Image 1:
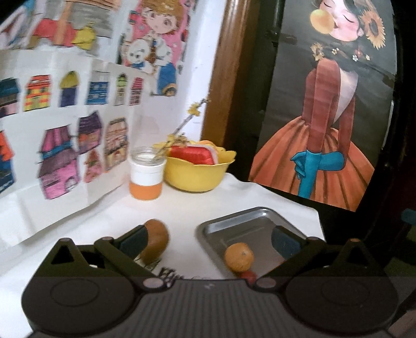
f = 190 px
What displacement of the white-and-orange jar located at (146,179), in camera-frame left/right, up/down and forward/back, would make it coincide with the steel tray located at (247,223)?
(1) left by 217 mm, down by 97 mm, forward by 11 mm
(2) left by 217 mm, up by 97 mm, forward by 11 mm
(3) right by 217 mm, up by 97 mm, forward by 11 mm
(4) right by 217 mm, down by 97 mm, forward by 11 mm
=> (4)
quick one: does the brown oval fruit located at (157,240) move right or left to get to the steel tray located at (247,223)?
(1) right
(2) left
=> (1)
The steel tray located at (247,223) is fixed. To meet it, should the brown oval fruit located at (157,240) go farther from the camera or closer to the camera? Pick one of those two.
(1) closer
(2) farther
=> (2)
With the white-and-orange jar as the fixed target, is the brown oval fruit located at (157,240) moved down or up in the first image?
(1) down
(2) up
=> (2)
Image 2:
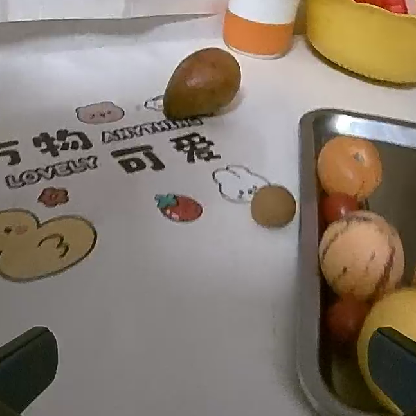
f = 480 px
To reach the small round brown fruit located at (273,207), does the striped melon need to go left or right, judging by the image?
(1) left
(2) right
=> (1)
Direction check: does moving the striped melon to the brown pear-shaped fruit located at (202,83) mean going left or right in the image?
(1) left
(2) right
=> (1)
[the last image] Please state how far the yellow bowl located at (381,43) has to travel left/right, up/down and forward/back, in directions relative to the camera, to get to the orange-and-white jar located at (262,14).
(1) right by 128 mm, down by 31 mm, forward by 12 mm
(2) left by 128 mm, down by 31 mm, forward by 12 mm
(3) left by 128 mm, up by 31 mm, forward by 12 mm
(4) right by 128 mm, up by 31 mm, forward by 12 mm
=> (3)
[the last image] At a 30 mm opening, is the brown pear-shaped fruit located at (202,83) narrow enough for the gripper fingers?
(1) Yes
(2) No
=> (2)
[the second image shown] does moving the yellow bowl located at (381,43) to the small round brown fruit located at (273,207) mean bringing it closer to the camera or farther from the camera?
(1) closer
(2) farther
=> (1)
